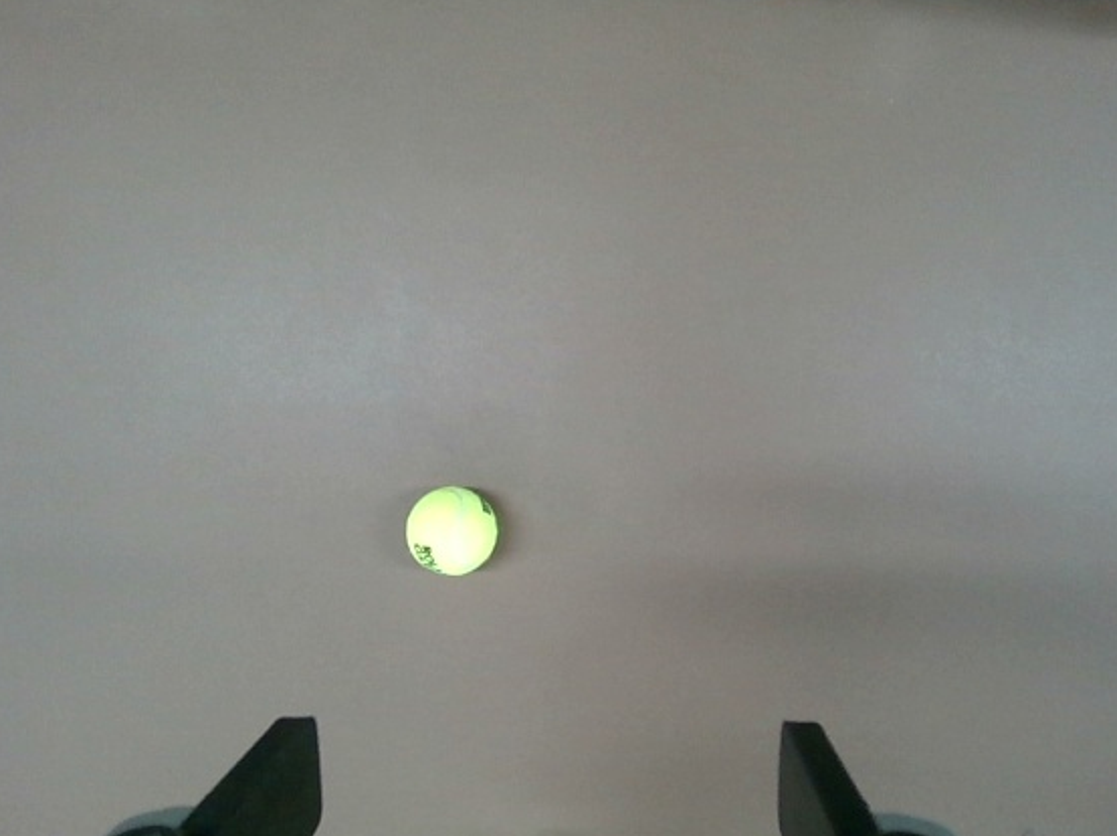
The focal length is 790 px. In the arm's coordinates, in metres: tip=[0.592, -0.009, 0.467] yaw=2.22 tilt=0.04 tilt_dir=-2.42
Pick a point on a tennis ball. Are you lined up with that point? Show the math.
Tennis ball: pixel (451, 521)
Going straight down, the gripper lands at: (588, 522)
Error right in the image ≈ -0.102 m
Error up in the image ≈ 0.008 m
Image right, in the arm's axes = (cos(yaw), sin(yaw)) = (cos(2.22), sin(2.22)) = (-0.605, 0.797)
Image up, in the arm's axes = (-sin(yaw), cos(yaw)) = (-0.797, -0.605)
Move = error right * image right + error up * image up = -0.102 * (-0.605, 0.797) + 0.008 * (-0.797, -0.605) = (0.055, -0.086) m
Target = tip + move = (0.592, -0.009) + (0.055, -0.086) = (0.647, -0.095) m
Length of the move = sqrt(0.055^2 + (-0.086)^2) = 0.102 m
Lined up (within 0.02 m)? 0.102 >= 0.02, so no
